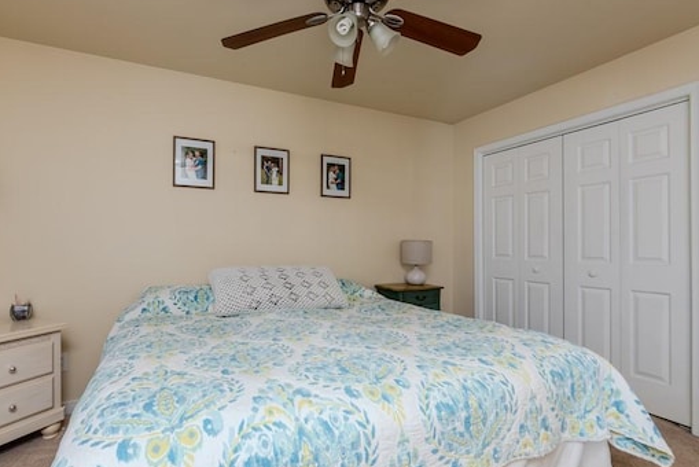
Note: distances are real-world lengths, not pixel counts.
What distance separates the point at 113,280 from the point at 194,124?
124 centimetres

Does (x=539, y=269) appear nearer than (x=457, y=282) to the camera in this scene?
Yes

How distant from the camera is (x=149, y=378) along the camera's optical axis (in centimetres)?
107

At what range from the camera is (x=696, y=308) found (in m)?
2.27

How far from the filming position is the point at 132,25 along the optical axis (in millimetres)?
2118

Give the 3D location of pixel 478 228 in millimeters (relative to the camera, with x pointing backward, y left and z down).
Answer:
(-3691, -1209, -40)

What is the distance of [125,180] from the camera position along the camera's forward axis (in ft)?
8.20

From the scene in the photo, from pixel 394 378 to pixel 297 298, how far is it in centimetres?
130

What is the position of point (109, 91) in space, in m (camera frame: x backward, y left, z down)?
(-2.47, 1.61, -0.95)

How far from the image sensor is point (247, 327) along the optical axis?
5.88ft

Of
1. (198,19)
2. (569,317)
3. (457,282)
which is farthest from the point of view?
(457,282)

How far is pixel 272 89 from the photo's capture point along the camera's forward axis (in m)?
3.04

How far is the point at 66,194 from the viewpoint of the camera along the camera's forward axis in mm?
2322

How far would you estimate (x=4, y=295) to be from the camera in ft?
7.02

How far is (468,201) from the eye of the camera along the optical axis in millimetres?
3779

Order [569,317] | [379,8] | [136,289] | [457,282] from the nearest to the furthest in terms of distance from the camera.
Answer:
1. [379,8]
2. [136,289]
3. [569,317]
4. [457,282]

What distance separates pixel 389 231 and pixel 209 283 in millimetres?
1697

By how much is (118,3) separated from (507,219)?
3.19 m

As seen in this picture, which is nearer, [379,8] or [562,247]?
[379,8]

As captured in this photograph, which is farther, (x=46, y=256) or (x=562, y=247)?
(x=562, y=247)

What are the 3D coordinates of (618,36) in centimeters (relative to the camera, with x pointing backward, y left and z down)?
(-239, -158, -116)

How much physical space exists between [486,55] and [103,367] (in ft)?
8.90

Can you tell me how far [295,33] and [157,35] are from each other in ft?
2.72
